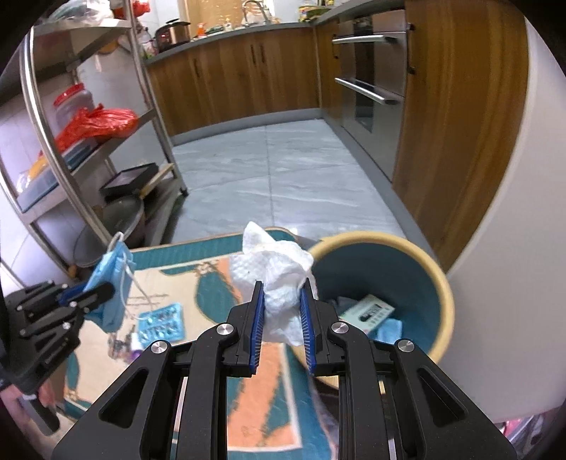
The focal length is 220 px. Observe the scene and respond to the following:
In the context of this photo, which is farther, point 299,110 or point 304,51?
point 299,110

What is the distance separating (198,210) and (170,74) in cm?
114.2

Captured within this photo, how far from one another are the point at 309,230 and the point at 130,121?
0.694 meters

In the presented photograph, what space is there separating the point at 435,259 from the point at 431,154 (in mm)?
277

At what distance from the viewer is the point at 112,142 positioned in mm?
429

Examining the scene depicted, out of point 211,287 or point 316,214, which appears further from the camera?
point 316,214

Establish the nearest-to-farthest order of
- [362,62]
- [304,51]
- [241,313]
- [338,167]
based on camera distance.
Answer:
1. [241,313]
2. [362,62]
3. [338,167]
4. [304,51]

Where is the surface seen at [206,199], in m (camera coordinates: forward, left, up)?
(0.940, 0.349, 0.156)

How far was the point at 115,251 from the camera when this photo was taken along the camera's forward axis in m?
0.162

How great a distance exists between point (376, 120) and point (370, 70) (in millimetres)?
202

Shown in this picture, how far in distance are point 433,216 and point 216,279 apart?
1.762 feet

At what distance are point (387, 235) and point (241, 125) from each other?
1.492 meters

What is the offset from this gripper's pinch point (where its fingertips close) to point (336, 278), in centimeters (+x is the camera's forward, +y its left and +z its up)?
(28.5, -10.2, -5.0)

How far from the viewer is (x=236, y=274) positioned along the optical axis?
13.3cm

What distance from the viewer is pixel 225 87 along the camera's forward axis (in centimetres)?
125.0

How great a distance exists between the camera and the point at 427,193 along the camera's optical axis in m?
0.483

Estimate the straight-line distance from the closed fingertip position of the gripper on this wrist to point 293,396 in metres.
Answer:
0.193

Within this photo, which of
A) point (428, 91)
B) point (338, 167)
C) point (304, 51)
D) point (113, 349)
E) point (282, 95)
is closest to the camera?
point (113, 349)

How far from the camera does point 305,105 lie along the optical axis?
1416 mm

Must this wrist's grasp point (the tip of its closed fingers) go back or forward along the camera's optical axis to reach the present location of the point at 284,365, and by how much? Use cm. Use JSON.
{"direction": "forward", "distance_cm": 12.2}

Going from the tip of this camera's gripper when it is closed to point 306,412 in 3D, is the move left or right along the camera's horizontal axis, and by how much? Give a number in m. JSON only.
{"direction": "right", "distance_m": 0.028}

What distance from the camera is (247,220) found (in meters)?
0.808

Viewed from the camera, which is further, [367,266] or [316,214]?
[316,214]

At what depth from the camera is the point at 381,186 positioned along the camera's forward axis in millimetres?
789

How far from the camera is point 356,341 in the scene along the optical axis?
0.220 ft

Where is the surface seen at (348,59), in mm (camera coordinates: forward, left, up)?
(714, -294, 782)

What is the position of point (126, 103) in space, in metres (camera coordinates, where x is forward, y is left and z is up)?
(0.878, 0.948, 0.786)
